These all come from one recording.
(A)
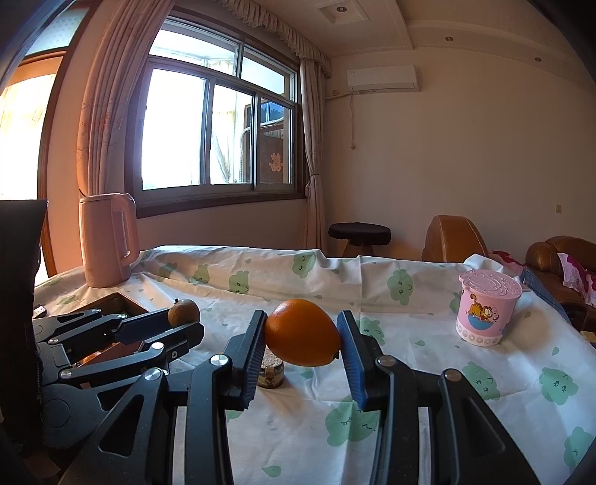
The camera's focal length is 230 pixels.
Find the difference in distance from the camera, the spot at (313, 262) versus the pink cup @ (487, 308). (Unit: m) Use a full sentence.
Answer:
The distance from the camera to the spot at (313, 262) exceeds that to the pink cup @ (487, 308) by 0.198 metres.
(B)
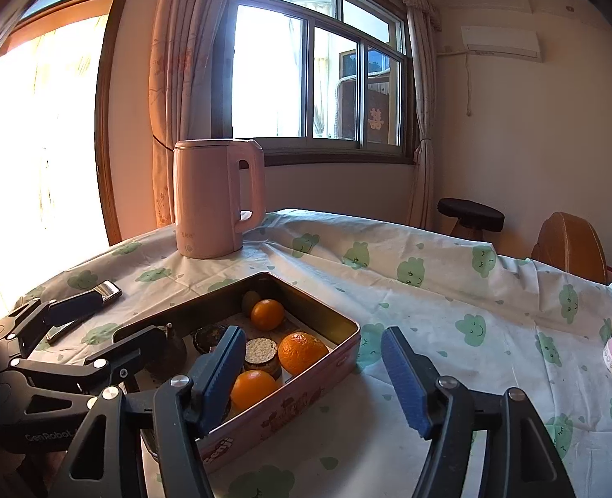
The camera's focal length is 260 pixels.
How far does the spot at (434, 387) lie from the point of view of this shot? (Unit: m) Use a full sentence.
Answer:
The distance between the lens and the spot at (434, 387) is 0.070 metres.
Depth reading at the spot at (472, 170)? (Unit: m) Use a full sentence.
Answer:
The camera sees the spot at (472, 170) at a depth of 1.944 metres.
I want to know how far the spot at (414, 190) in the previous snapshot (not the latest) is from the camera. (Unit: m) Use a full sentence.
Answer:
Judging by eye, the spot at (414, 190) in the previous snapshot (not the latest) is 2.080 metres from the camera.
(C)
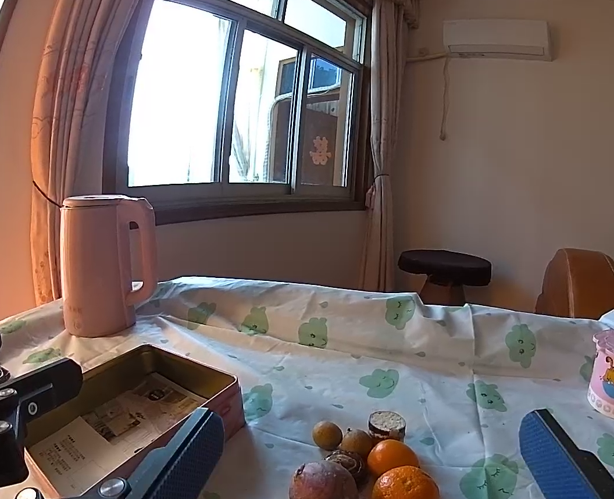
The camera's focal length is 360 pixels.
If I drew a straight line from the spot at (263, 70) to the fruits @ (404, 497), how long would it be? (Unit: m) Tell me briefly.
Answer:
Straight-line distance, the spot at (263, 70) to the fruits @ (404, 497): 2.007 metres.
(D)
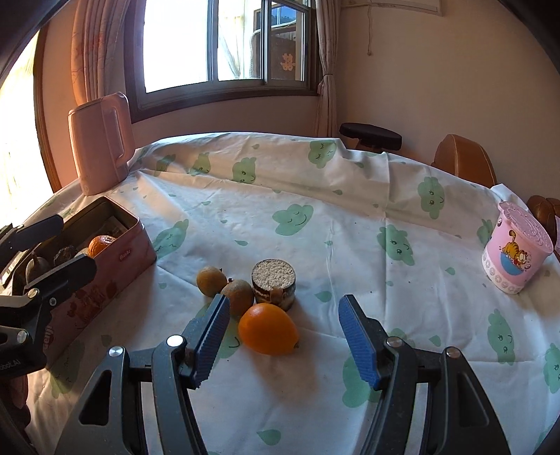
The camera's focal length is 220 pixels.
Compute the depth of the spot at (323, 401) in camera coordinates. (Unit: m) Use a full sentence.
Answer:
In this image, the depth of the spot at (323, 401) is roughly 0.098 metres.
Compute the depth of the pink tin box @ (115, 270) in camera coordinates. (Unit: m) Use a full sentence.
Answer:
The camera sees the pink tin box @ (115, 270) at a depth of 0.156 metres.
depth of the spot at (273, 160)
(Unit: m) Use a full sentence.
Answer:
The spot at (273, 160) has a depth from the camera of 0.323 metres.
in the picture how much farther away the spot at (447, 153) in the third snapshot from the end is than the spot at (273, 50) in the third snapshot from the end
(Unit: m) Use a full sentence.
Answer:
Compared with the spot at (273, 50) in the third snapshot from the end, the spot at (447, 153) in the third snapshot from the end is farther from the lens by 0.945 metres.
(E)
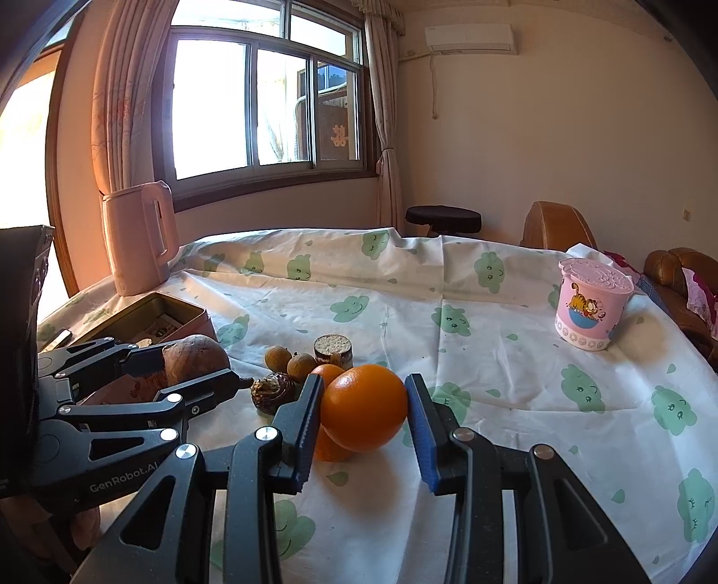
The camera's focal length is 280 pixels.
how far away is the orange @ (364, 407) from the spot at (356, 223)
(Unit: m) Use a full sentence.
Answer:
Taking depth into account, the spot at (356, 223) and the orange @ (364, 407) are 2.181 metres apart.
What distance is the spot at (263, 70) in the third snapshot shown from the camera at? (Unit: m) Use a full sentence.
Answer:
The camera depth at the spot at (263, 70) in the third snapshot shown is 1.794 metres.
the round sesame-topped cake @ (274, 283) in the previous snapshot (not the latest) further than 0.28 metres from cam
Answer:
no
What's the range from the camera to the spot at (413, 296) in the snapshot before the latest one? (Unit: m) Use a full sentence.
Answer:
In camera coordinates, the spot at (413, 296) in the snapshot before the latest one has a depth of 0.159 metres.
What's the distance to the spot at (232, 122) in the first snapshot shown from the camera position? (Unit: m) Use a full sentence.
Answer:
The distance between the lens and the spot at (232, 122) in the first snapshot shown is 1.599 metres.
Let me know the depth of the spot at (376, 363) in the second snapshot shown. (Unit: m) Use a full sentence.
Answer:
From the lens, the spot at (376, 363) in the second snapshot shown is about 0.221 metres away.
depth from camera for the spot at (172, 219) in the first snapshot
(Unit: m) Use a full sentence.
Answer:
The photo places the spot at (172, 219) in the first snapshot at a depth of 1.228 metres.
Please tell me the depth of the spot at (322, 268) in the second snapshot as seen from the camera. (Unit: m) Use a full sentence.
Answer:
The spot at (322, 268) in the second snapshot is at a depth of 0.395 metres.
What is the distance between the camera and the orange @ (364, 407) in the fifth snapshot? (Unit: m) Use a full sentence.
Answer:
In camera coordinates, the orange @ (364, 407) in the fifth snapshot has a depth of 0.100 metres.
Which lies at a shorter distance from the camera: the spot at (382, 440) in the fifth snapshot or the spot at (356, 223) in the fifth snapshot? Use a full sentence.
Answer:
For the spot at (382, 440) in the fifth snapshot versus the spot at (356, 223) in the fifth snapshot, closer to the camera is the spot at (382, 440) in the fifth snapshot.
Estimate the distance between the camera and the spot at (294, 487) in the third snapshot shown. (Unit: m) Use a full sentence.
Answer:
The camera depth at the spot at (294, 487) in the third snapshot shown is 0.187 metres.
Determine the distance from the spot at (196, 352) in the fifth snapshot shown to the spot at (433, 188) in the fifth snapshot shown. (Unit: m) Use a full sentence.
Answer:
The distance from the spot at (196, 352) in the fifth snapshot shown to the spot at (433, 188) in the fifth snapshot shown is 2.536 metres.
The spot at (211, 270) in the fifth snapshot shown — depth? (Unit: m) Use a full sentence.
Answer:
The range from the camera to the spot at (211, 270) in the fifth snapshot shown is 0.452 metres.
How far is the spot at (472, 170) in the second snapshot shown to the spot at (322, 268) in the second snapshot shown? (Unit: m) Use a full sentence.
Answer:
Measured point to point, the spot at (472, 170) in the second snapshot shown and the spot at (322, 268) in the second snapshot shown are 2.318 metres apart.
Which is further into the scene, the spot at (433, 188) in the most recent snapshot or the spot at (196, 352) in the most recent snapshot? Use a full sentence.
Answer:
Depth comparison of the spot at (433, 188) in the most recent snapshot and the spot at (196, 352) in the most recent snapshot: the farther is the spot at (433, 188) in the most recent snapshot.
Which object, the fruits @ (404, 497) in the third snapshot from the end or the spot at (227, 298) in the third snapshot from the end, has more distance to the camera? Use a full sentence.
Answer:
Depth comparison of the fruits @ (404, 497) in the third snapshot from the end and the spot at (227, 298) in the third snapshot from the end: the farther is the spot at (227, 298) in the third snapshot from the end.
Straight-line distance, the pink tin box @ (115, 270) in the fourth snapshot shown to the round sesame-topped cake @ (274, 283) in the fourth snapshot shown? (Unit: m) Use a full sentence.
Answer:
From the pink tin box @ (115, 270) in the fourth snapshot shown to the round sesame-topped cake @ (274, 283) in the fourth snapshot shown it is 0.151 metres.
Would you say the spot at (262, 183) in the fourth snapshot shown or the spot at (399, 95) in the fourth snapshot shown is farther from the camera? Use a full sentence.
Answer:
Comparing how far the spot at (262, 183) in the fourth snapshot shown and the spot at (399, 95) in the fourth snapshot shown are from the camera, the farther is the spot at (399, 95) in the fourth snapshot shown.
